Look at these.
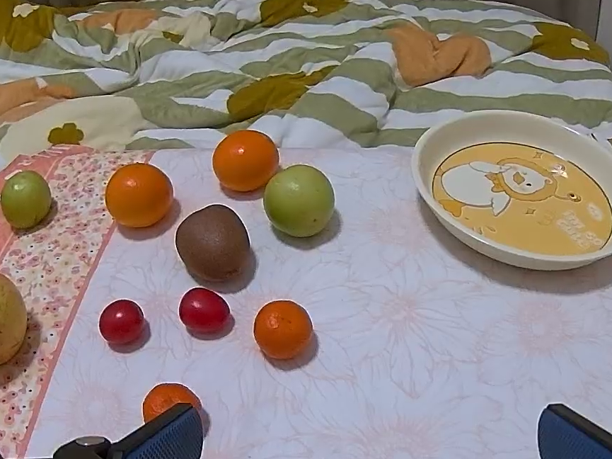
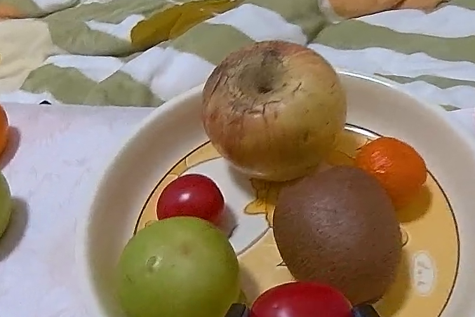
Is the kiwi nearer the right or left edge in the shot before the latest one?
left
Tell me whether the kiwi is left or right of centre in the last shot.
right
